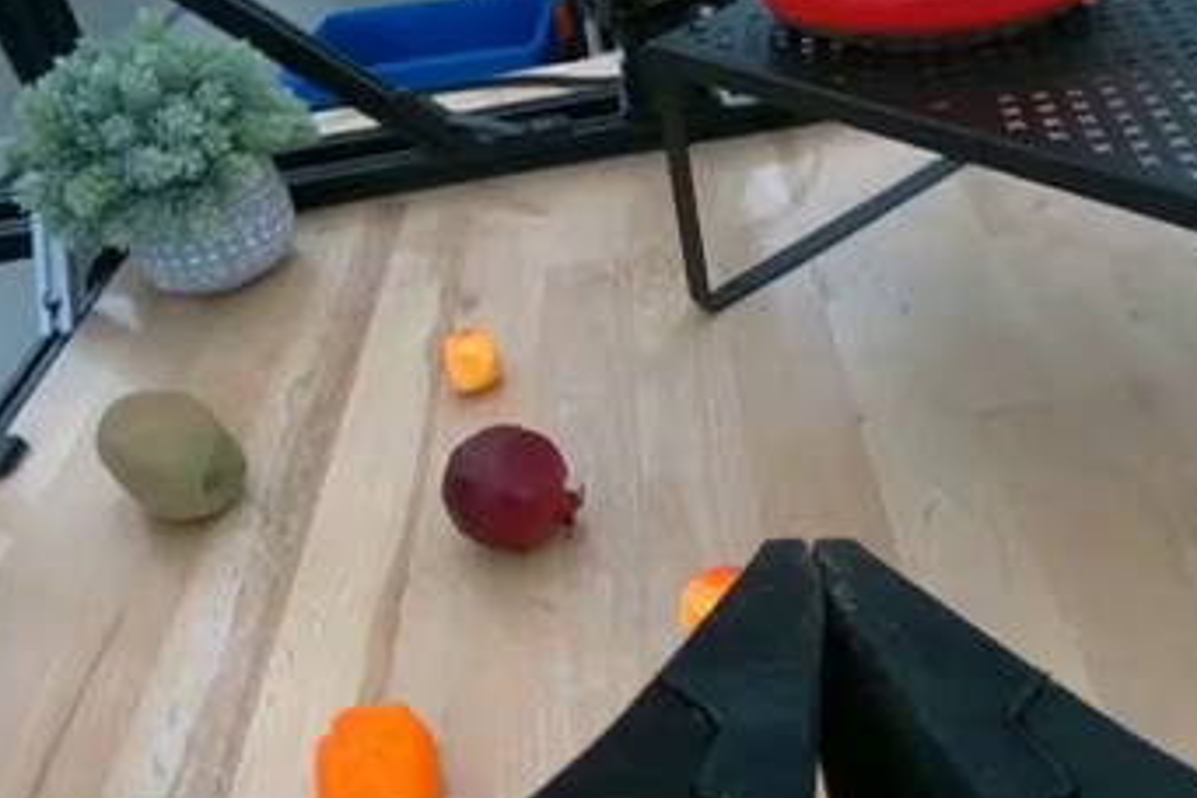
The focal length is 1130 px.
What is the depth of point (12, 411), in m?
0.590
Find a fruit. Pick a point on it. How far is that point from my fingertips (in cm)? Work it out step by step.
Where the fingertips would meet: pixel (801, 586), depth: about 10.9 cm
Fruit: pixel (505, 495), depth: about 42.4 cm
Forward = object depth - fingertip depth = 42.4 - 10.9 = 31.5 cm
Right of the fingertips: about -8.0 cm
Down from the fingertips: about 2.0 cm
Distance = sqrt(forward^2 + right^2 + down^2) = sqrt(31.5^2 + (-8.0)^2 + 2.0^2) = 32.6 cm
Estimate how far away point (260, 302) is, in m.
0.644
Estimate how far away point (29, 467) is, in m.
0.545
